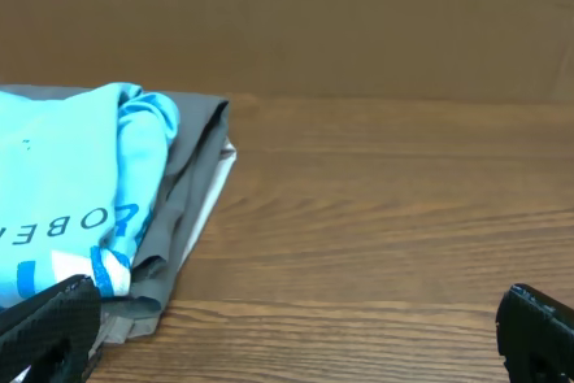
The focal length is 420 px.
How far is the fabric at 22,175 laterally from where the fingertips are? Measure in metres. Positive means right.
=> -0.171
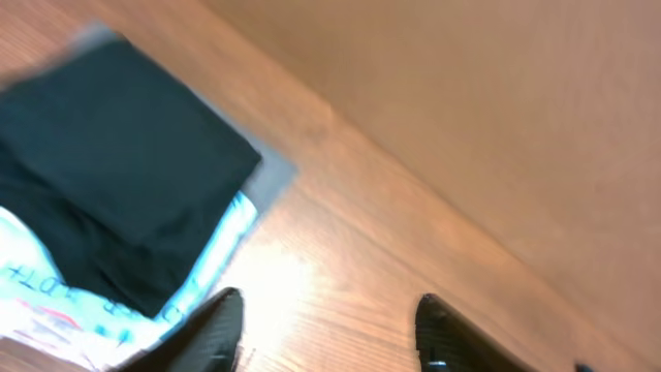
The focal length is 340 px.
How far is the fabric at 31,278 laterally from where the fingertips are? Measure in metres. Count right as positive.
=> -0.250
